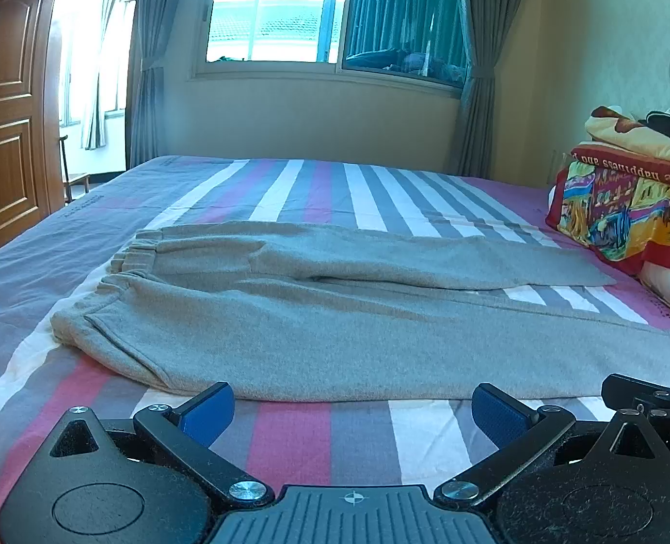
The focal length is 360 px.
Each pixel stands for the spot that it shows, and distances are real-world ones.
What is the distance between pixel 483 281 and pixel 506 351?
15.2cm

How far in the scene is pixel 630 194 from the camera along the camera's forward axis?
660 millimetres

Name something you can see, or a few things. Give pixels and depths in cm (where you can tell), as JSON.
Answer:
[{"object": "wooden door", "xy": [1, 110]}, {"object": "grey pants", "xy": [335, 323], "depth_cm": 38.7}, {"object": "striped bed", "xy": [316, 192], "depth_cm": 89.2}, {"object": "window", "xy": [335, 13]}]

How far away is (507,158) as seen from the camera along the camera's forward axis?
6.673ft

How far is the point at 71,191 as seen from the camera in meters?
2.178

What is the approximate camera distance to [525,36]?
170.9 centimetres

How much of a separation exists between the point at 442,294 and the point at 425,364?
0.488 ft

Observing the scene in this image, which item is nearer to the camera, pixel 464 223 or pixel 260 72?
pixel 464 223

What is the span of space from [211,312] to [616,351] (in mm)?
505

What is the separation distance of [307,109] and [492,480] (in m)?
2.071

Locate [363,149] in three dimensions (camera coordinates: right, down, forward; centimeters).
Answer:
(15.7, -70.8, 200.4)

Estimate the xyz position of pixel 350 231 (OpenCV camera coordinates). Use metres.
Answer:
(0.027, -0.072, 0.636)

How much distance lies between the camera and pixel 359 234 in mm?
625

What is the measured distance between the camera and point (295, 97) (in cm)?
185.7

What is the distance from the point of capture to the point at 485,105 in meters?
1.848

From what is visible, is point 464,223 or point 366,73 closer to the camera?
point 464,223

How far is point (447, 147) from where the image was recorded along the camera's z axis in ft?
6.709

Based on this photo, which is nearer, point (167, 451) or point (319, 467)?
point (167, 451)
